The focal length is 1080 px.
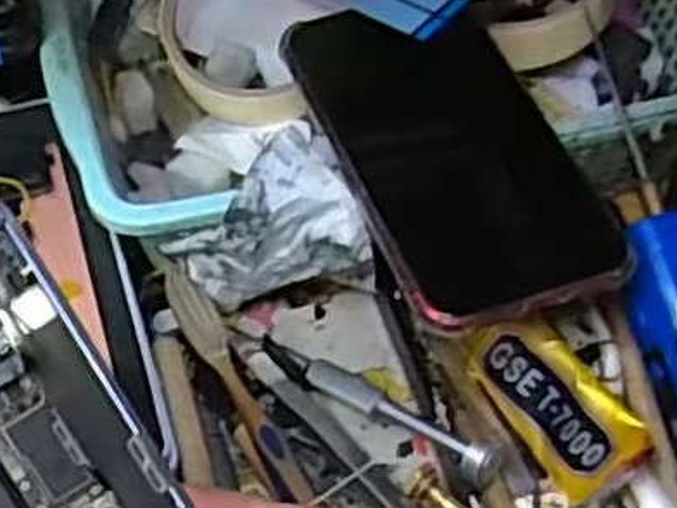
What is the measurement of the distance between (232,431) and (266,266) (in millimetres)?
64

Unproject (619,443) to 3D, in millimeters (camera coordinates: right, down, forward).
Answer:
(94, 65, 379)

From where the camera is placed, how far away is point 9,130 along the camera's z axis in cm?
46.1

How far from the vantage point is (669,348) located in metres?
0.38

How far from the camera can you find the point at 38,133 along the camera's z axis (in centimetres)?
45.6

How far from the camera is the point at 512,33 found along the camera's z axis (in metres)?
0.48

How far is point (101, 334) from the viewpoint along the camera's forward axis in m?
0.40

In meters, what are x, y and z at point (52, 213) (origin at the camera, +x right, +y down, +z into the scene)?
(-0.113, -0.016, 0.422)

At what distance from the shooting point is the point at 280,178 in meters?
0.40

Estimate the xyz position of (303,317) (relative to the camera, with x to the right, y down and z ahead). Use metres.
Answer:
(-0.015, 0.026, 0.452)

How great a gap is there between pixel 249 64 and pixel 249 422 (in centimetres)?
15.8

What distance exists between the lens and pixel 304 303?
1.495ft

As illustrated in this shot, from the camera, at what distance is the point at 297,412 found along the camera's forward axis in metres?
0.42

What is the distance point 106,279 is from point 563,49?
21.4cm

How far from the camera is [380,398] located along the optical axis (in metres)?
0.41
